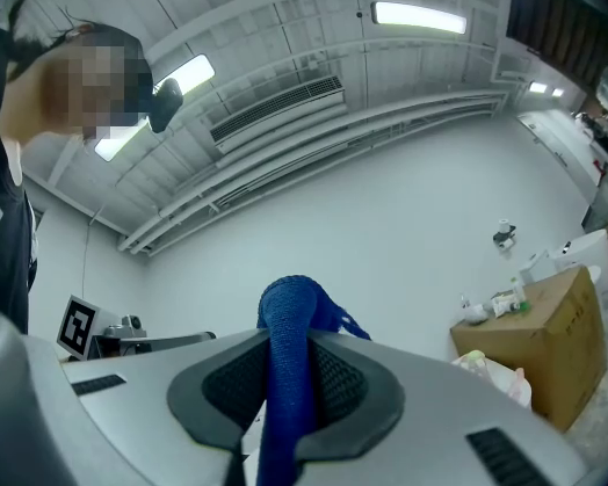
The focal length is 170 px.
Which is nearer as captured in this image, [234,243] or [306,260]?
[306,260]

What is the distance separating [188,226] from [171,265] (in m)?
0.569

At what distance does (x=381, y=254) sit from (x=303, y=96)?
153.0cm

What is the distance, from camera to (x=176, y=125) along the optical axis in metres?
1.236

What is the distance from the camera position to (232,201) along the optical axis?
1.955 meters

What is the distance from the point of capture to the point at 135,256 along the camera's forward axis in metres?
1.894

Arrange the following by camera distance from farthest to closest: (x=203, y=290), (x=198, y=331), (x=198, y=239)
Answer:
1. (x=198, y=239)
2. (x=203, y=290)
3. (x=198, y=331)

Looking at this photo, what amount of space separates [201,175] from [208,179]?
0.293 meters

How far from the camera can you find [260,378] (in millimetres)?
81

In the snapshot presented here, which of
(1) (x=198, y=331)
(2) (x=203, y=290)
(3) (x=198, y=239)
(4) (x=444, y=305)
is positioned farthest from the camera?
(3) (x=198, y=239)

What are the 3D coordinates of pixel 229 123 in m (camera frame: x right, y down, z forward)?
(-0.651, -1.074, 1.304)

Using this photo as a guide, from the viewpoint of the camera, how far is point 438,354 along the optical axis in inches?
40.14

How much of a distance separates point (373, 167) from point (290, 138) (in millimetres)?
960

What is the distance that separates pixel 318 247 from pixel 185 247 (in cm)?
172.4

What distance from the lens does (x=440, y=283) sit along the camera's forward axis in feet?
4.000

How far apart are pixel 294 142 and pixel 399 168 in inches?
46.26

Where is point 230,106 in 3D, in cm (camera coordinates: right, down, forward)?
(-66.8, -129.2, 131.1)

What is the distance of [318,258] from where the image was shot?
1.556 meters

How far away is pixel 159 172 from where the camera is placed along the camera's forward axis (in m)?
1.526

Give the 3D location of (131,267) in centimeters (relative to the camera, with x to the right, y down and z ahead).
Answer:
(-238.8, 34.1, 178.5)

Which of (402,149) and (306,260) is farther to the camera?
(402,149)

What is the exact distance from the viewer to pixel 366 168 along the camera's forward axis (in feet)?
6.013

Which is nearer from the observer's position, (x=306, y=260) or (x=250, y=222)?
(x=306, y=260)
